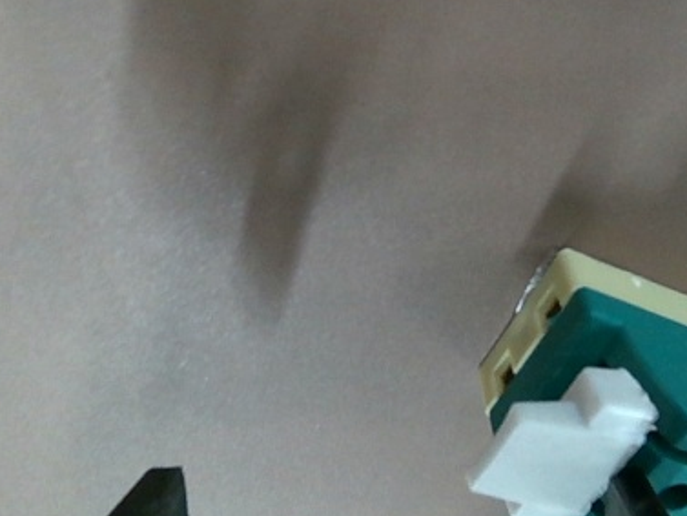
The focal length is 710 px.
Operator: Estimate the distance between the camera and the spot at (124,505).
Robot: roughly 5.5 in
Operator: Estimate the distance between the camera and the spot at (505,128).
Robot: roughly 5.7 in
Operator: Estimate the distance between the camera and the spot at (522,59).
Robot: roughly 5.3 in
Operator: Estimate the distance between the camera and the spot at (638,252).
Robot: roughly 6.3 in
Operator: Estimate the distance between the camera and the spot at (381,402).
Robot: roughly 7.7 in
